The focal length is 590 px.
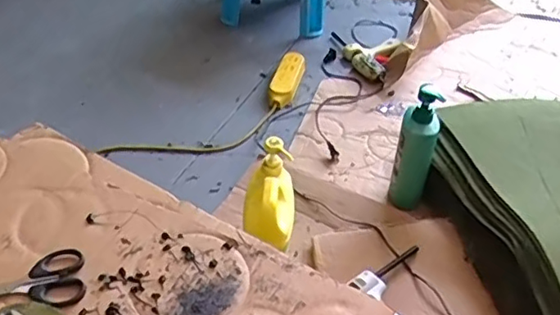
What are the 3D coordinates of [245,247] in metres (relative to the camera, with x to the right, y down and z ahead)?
(-0.037, 0.095, 0.622)

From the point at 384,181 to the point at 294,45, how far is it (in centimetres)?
50.7

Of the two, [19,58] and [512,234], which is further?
[19,58]

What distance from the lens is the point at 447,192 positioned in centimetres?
107.2

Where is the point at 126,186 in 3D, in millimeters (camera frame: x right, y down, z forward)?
(-176, 33, 675)

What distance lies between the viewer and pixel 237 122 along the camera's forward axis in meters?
1.307

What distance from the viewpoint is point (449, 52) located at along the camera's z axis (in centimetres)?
155.4

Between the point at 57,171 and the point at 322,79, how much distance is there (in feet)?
2.818

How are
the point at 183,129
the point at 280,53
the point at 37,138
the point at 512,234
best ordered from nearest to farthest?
the point at 37,138, the point at 512,234, the point at 183,129, the point at 280,53

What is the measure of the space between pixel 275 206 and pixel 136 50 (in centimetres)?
75.1

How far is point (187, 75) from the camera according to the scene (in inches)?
55.36

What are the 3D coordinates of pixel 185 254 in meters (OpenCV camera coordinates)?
(-0.098, 0.101, 0.610)

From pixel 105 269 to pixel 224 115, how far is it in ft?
2.504

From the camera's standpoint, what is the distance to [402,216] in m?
1.090

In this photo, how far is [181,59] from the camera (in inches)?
55.62

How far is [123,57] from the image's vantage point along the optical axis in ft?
4.607

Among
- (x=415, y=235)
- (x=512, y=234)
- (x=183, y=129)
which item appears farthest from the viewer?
(x=183, y=129)

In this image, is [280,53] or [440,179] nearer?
[440,179]

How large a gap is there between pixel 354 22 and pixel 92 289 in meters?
1.245

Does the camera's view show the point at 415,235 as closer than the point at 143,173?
Yes

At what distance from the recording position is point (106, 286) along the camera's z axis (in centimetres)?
57.7

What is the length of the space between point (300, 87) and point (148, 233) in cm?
84.1

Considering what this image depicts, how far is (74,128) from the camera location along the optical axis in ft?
4.203
